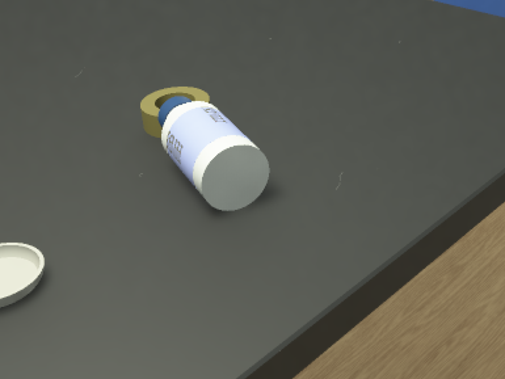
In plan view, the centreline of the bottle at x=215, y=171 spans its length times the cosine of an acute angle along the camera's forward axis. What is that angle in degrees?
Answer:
About 22 degrees
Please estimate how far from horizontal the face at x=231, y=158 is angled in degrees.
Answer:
About 90 degrees
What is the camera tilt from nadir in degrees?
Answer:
About 58 degrees
